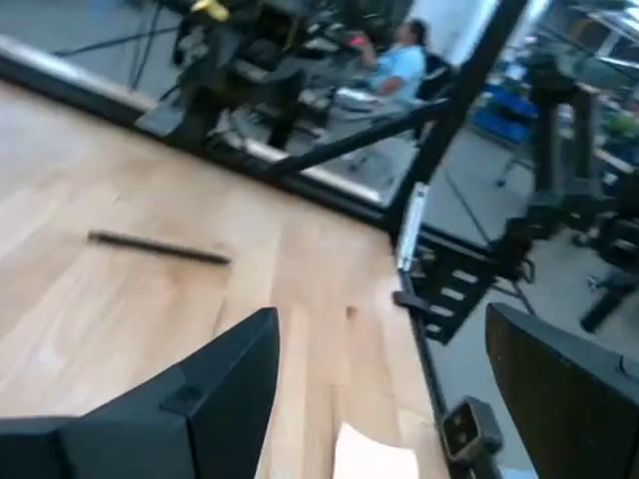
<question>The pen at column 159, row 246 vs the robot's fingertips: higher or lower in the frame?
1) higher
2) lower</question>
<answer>1)</answer>
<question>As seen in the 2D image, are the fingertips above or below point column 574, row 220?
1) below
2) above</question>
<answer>1)</answer>
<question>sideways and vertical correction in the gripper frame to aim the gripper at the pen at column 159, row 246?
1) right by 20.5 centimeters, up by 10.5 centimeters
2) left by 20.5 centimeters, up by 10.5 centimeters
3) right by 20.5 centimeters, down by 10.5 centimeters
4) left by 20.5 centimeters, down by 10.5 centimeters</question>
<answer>4)</answer>
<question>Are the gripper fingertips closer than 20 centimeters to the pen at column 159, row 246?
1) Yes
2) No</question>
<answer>2)</answer>
